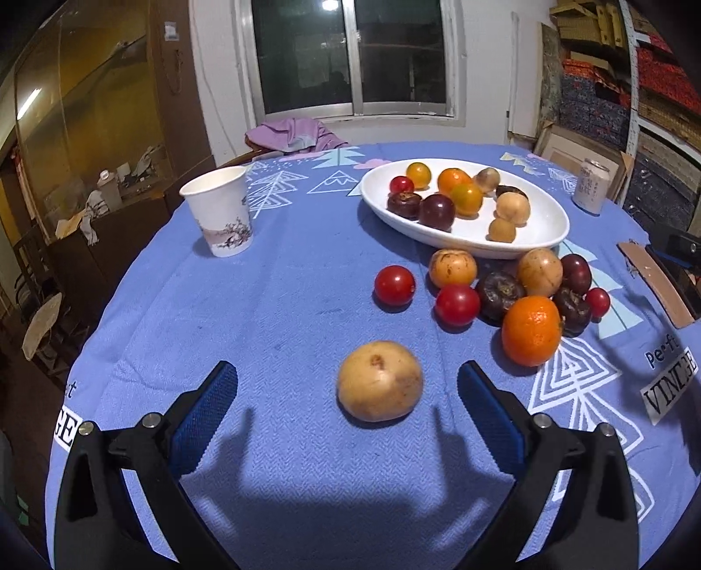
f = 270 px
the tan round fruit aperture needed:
1.8 inches
